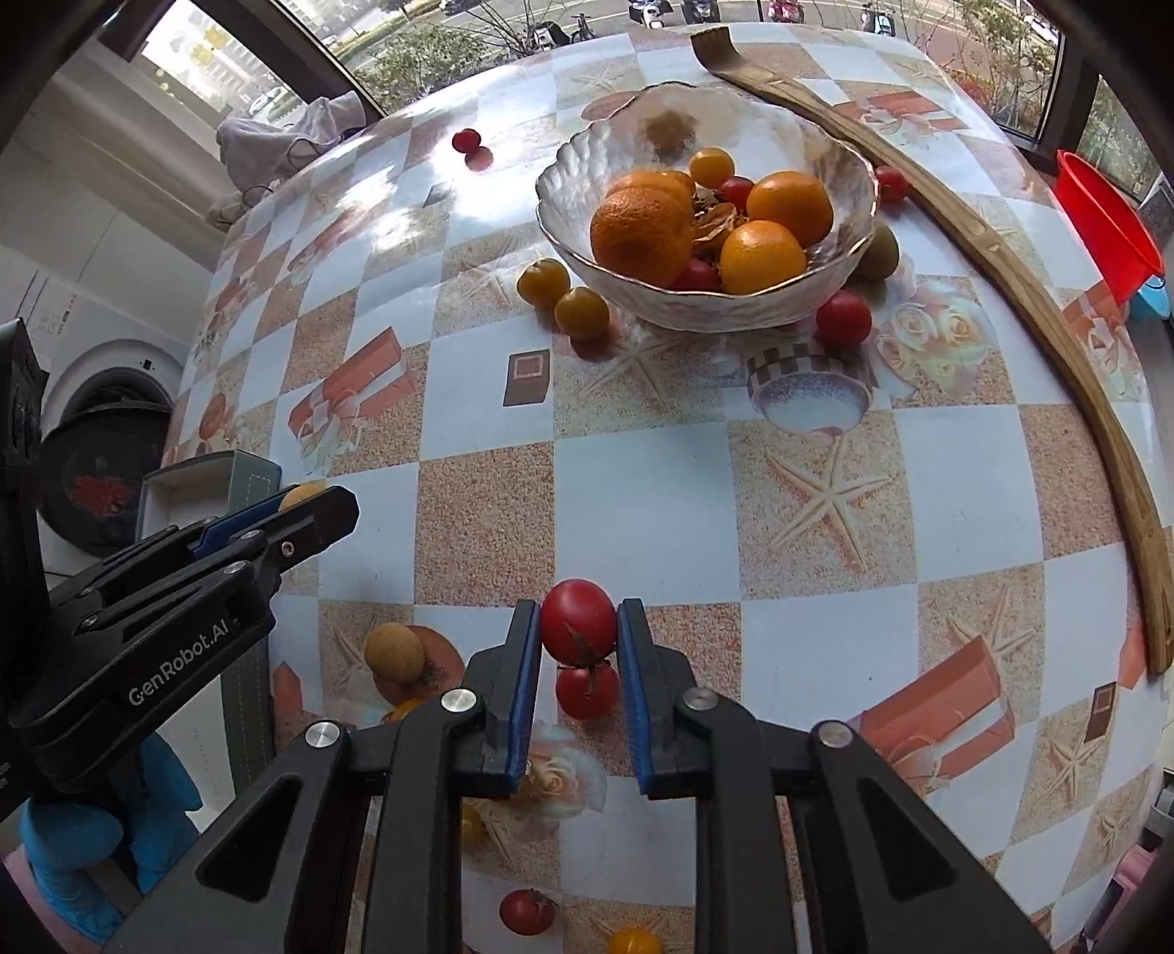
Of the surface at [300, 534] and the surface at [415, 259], the surface at [300, 534] is higher.
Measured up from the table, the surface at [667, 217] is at five centimetres.
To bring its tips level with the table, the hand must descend three centimetres.
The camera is sixteen centimetres above the table.
